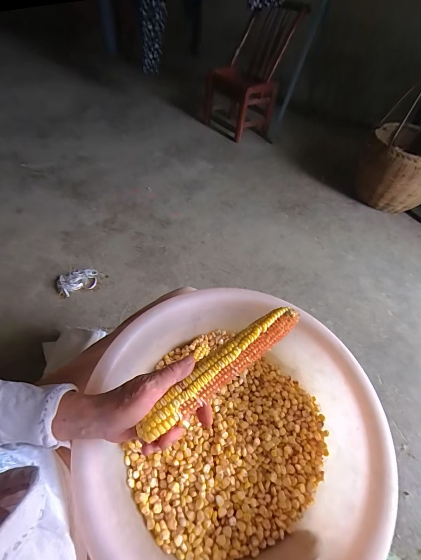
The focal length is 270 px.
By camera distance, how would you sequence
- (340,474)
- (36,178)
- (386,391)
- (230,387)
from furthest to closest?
(36,178), (386,391), (230,387), (340,474)

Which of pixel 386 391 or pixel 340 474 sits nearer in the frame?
pixel 340 474

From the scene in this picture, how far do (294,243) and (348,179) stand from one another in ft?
2.032

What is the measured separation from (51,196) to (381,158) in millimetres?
1491

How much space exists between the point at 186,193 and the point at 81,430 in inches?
42.91

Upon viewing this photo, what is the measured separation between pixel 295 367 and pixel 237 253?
66.5cm

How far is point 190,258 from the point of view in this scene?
3.296 feet

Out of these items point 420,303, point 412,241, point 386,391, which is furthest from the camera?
point 412,241

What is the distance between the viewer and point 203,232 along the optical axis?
109.9 cm

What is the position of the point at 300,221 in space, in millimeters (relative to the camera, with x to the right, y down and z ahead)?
(400, -262, 1187)

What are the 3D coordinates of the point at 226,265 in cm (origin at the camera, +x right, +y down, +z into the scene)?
(6.2, -5.5, 99.5)

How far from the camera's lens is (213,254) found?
3.378 ft

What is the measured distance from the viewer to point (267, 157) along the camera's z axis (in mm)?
1454

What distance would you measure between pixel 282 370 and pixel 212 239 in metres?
0.723

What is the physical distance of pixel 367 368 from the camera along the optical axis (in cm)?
79.5

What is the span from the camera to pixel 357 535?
267 millimetres

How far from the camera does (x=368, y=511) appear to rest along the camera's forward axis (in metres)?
0.279

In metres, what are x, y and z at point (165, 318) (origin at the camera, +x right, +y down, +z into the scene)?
(-0.069, 0.060, 0.410)

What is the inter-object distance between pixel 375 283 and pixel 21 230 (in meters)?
1.413

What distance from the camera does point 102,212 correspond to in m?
1.167

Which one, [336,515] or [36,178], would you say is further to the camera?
[36,178]

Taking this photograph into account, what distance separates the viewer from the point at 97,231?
3.541 feet

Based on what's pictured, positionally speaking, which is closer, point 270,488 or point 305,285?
point 270,488
